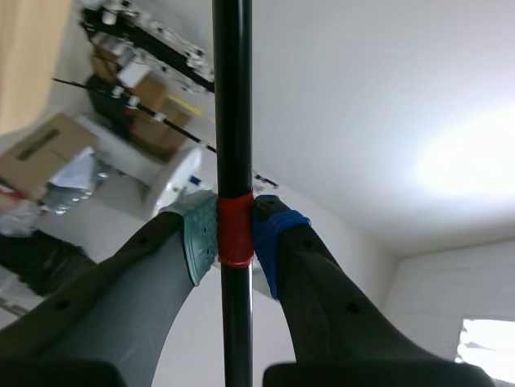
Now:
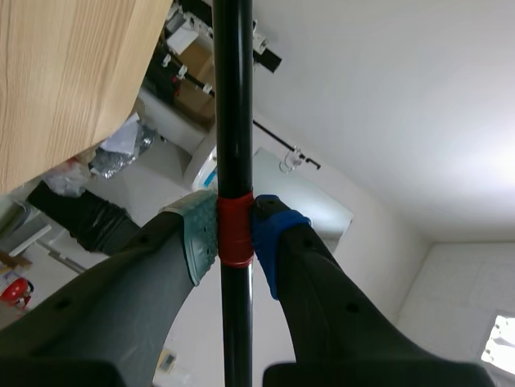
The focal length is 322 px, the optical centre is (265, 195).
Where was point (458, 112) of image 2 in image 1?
[399, 124]
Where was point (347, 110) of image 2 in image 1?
[300, 131]
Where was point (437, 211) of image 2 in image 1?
[397, 225]
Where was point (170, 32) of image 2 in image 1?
[121, 66]
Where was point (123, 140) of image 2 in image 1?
[76, 175]
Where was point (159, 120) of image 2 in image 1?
[115, 154]
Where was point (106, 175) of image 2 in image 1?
[59, 211]
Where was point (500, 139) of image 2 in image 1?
[440, 146]
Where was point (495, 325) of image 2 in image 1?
[463, 330]
